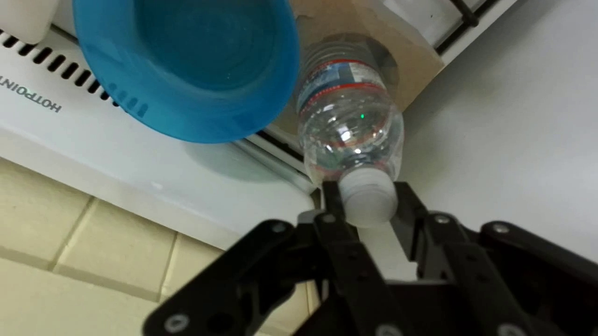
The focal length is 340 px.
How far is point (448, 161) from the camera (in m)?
0.39
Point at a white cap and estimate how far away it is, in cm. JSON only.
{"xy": [368, 199], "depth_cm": 15.6}
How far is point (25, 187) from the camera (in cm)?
28.1
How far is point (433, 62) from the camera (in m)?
0.25
